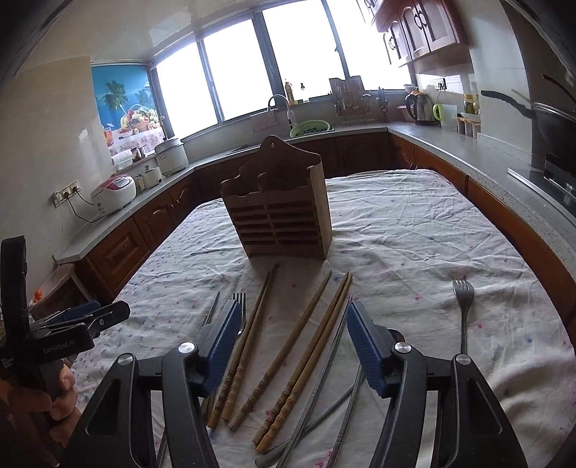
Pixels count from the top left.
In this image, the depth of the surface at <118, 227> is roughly 0.874 m.
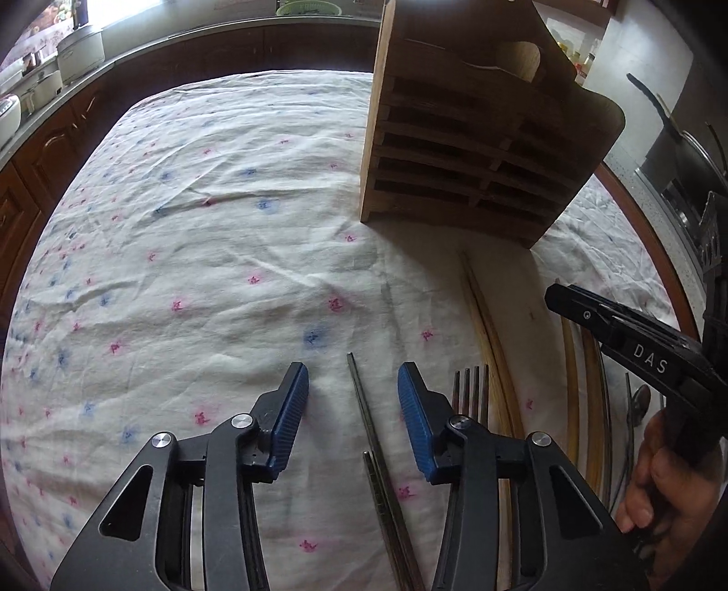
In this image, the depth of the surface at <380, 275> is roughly 0.154 m.
